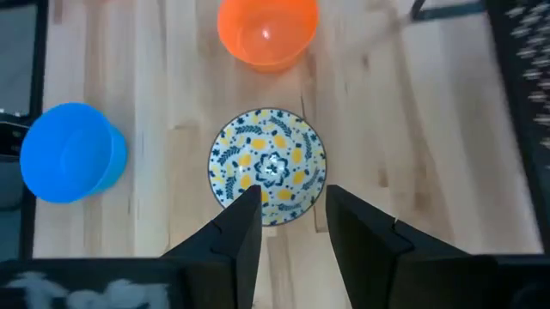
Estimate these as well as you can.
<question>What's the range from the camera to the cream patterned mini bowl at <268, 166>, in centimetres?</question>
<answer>Around 32.3 cm.</answer>
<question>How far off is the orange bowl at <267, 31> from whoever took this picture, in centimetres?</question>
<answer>Around 36.2 cm.</answer>
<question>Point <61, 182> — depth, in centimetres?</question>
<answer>Around 35.1 cm.</answer>
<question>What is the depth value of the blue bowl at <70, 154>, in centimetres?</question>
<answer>Around 36.7 cm.</answer>
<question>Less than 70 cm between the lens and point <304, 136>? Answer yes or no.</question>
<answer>Yes.</answer>
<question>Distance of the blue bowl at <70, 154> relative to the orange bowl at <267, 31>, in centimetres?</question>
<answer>Around 30.6 cm.</answer>
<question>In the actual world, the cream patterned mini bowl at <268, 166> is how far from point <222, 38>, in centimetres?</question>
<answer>Around 15.8 cm.</answer>
